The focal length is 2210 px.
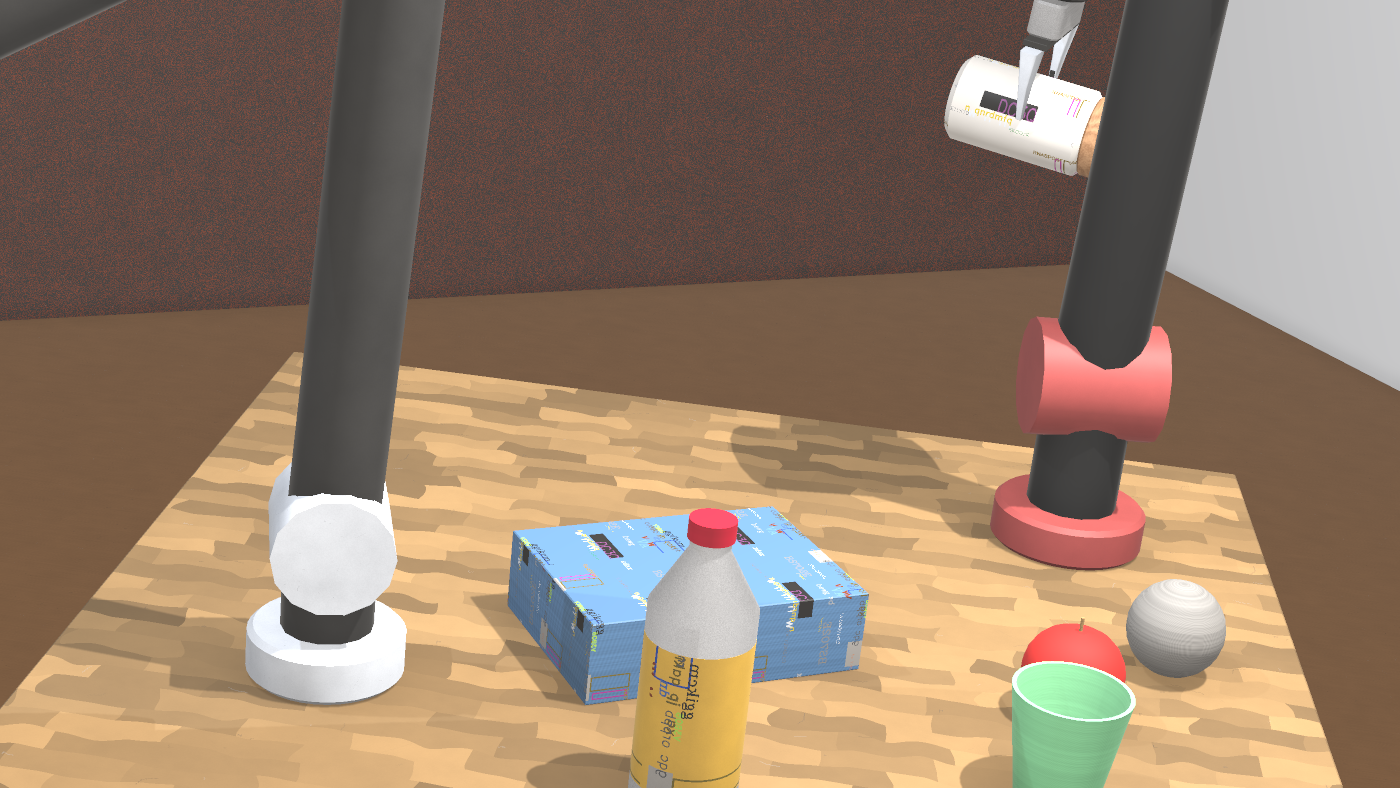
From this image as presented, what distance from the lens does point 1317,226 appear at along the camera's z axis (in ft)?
17.480

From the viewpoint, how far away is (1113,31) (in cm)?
560.3

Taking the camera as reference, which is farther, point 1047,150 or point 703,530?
point 1047,150

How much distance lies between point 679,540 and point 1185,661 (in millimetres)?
377

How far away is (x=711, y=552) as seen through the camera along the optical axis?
133.1 cm

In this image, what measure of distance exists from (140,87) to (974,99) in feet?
9.501

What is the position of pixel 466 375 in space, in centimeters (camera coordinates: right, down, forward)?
(-21.8, -1.7, 206.3)

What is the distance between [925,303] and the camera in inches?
211.59

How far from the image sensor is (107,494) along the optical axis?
386.9 cm

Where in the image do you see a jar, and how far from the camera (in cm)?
(1043, 126), 204.5 cm

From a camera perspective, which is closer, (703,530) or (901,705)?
(703,530)

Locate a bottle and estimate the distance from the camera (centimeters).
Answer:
[696,665], 133.4 centimeters

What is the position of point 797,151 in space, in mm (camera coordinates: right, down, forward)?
(235, -585, 5321)

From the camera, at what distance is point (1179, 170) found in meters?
1.676

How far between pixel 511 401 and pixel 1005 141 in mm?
522

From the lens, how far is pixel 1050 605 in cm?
172.4

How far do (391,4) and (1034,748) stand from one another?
2.021 feet

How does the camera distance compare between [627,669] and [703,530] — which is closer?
[703,530]

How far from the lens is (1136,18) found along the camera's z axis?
5.338 ft
